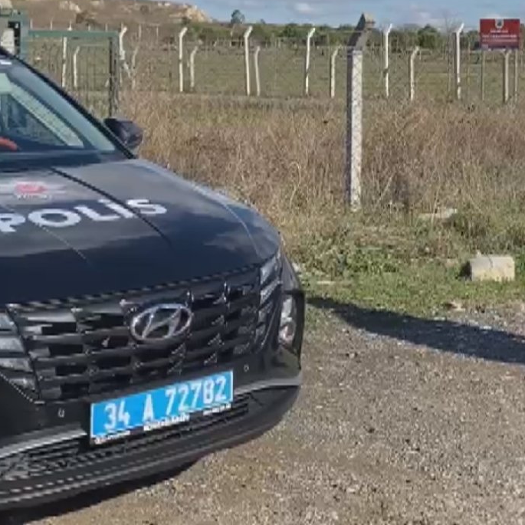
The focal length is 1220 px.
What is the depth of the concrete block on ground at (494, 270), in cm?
825.0
